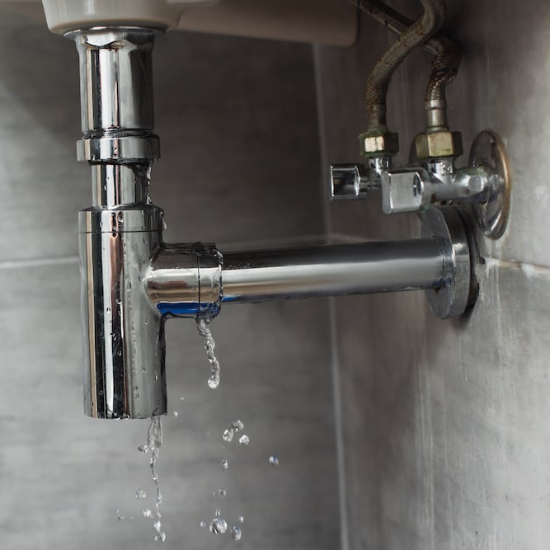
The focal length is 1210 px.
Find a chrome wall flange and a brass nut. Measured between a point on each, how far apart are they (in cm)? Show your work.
Chrome wall flange: at (453, 260), depth ~ 71.0 cm
Brass nut: at (438, 144), depth ~ 69.1 cm
Difference across the image ~ 6.7 cm
Depth difference = 71.0 - 69.1 = 1.9 cm
Total distance = sqrt(difference across the image**2 + depth difference**2) = sqrt(6.7**2 + 1.9**2) = 7.0 cm
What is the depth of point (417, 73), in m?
0.762
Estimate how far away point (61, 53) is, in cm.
92.5
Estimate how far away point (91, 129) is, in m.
0.707
